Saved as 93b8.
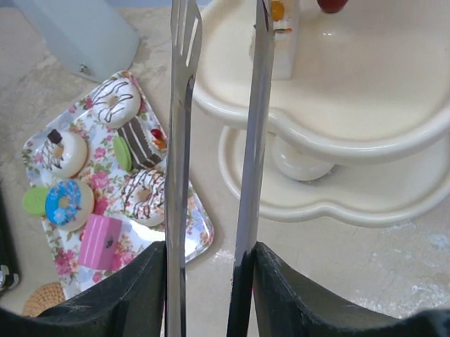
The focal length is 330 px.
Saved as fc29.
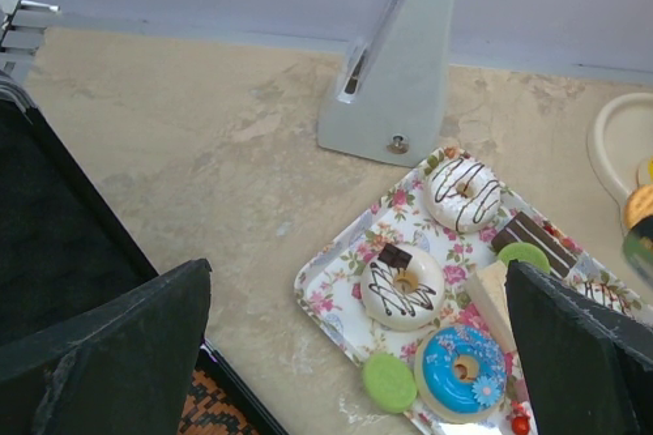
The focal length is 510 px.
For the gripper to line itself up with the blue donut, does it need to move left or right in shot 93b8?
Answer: left
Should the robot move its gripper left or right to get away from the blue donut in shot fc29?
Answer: left
